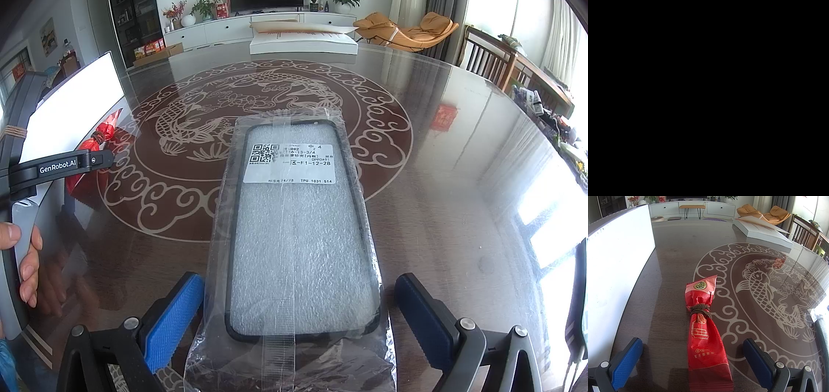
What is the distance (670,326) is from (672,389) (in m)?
0.066

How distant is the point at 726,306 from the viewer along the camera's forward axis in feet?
0.477

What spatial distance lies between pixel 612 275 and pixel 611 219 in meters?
0.065

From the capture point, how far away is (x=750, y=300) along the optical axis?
157 millimetres

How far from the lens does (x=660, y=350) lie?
0.101 metres

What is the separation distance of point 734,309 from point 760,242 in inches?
10.58

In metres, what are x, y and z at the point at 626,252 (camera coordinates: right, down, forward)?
(-0.101, -0.056, 0.118)

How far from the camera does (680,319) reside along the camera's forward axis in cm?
12.7

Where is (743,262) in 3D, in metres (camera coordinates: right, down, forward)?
(0.069, -0.061, 0.217)

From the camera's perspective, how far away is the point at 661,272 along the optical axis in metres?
0.174

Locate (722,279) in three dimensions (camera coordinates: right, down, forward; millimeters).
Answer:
(21, -21, 176)

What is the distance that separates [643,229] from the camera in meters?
0.155

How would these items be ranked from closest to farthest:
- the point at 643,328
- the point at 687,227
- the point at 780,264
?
the point at 643,328
the point at 780,264
the point at 687,227

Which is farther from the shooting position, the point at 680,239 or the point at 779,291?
the point at 680,239

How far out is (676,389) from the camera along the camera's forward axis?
79mm

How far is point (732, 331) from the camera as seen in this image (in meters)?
0.124

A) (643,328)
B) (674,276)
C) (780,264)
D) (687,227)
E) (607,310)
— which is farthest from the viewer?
(687,227)

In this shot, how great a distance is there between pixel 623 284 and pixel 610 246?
0.052 metres

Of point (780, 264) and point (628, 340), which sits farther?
point (780, 264)

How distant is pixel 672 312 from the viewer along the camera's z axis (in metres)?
0.132

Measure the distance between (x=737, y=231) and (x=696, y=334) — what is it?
35.1 cm

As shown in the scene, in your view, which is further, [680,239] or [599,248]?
[680,239]

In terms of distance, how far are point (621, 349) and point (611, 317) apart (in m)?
0.036
